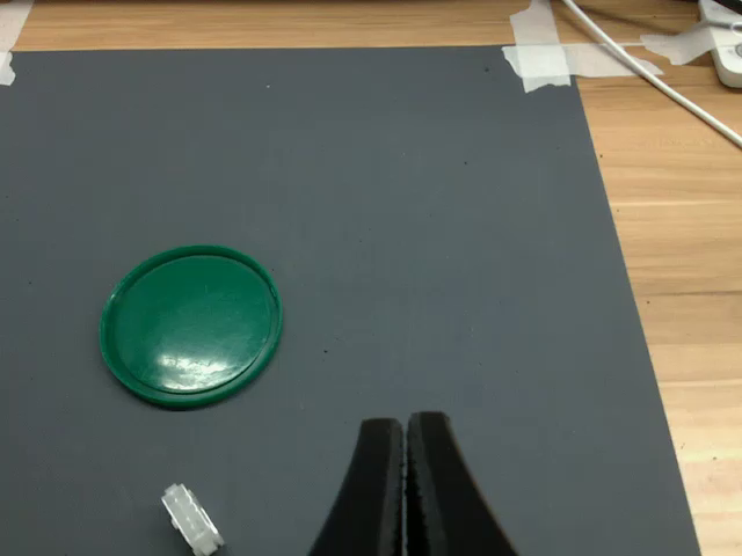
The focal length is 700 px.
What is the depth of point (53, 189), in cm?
39.5
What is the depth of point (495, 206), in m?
0.38
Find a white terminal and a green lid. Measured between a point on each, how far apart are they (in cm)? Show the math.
White terminal: at (191, 518), depth ≈ 27.9 cm
Green lid: at (191, 324), depth ≈ 34.3 cm
Gap across the image ≈ 7.4 cm
Depth gap = 34.3 - 27.9 = 6.4 cm
Distance = √(gap across the image² + depth gap²) = √(7.4² + 6.4²) = 9.8 cm
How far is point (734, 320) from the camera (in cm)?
34.5
